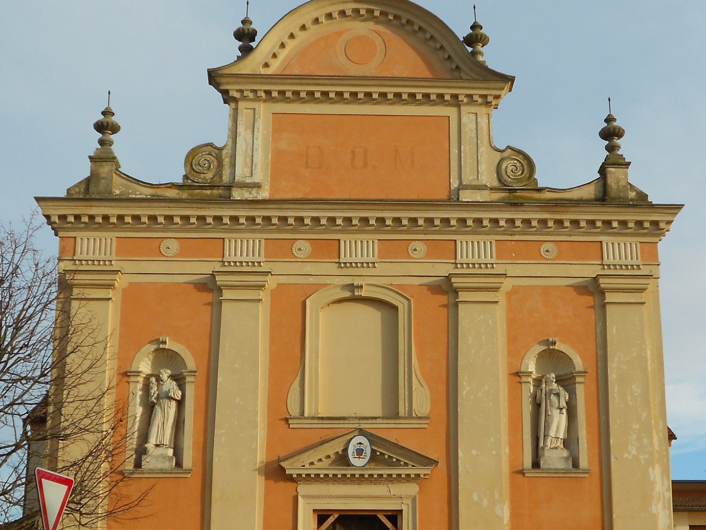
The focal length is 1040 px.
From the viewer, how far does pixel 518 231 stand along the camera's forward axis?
20.1 meters

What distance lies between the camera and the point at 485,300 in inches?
769

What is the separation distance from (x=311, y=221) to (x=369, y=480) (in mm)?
5058

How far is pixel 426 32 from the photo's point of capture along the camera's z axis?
21065 mm

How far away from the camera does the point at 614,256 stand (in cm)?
1993

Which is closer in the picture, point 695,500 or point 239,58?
point 239,58

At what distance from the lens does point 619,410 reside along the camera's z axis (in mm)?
18917

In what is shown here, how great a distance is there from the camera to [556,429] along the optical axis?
18.9 m

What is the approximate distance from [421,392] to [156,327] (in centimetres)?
512

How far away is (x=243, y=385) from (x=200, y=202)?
142 inches

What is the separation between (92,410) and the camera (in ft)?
57.0

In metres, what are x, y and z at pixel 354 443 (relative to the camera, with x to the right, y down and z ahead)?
(0.03, 3.21, 18.46)

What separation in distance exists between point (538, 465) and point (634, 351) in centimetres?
280

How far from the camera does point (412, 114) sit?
820 inches

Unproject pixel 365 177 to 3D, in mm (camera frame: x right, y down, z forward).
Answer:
(245, -1713, 20482)

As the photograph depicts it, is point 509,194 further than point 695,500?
No

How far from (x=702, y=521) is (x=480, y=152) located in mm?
18559

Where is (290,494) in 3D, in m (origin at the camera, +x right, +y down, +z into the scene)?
(-1.12, 4.11, 18.35)

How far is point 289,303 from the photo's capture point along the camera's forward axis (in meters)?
19.6

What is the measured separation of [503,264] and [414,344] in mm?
2329
